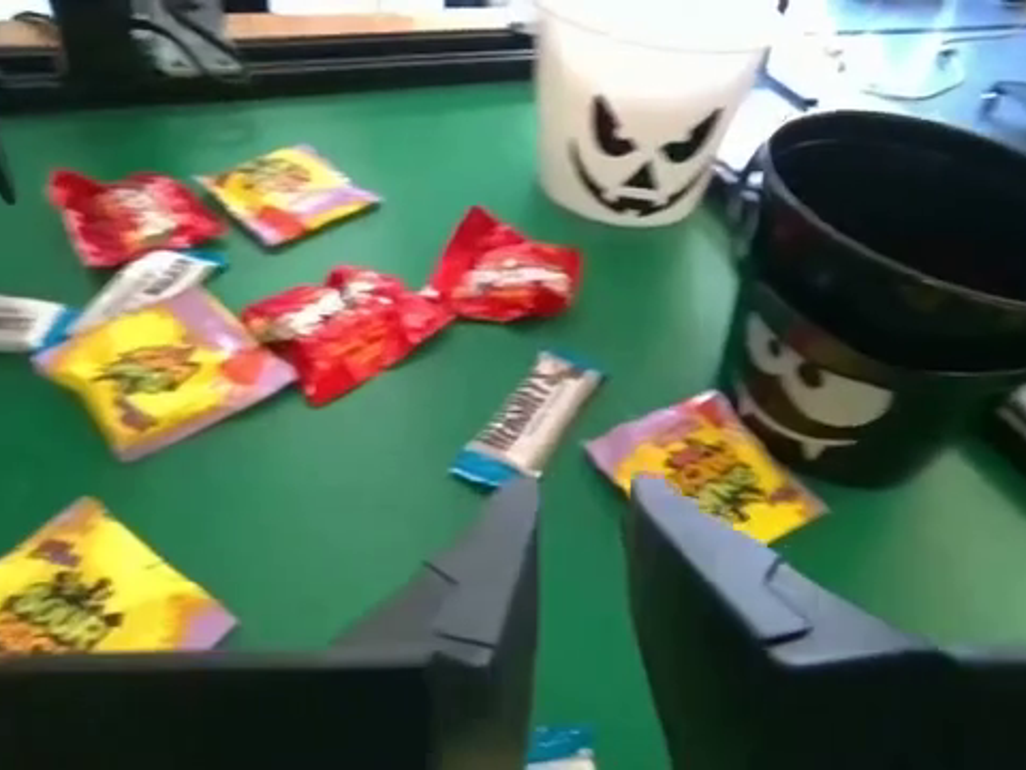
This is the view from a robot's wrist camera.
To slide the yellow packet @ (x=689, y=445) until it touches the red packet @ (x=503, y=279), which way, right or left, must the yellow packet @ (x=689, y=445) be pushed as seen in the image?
Left.
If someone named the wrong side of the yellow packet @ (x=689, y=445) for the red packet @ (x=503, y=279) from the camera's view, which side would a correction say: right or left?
Left.
